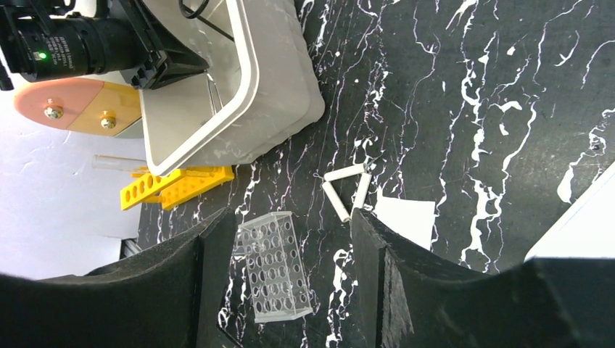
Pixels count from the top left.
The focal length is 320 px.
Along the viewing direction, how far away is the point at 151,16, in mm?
386 mm

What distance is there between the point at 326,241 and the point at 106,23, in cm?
35.0 cm

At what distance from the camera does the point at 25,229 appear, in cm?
64.6 cm

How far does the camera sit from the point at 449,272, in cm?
7.0 cm

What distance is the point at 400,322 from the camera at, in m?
0.073 m

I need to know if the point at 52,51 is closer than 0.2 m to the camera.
no

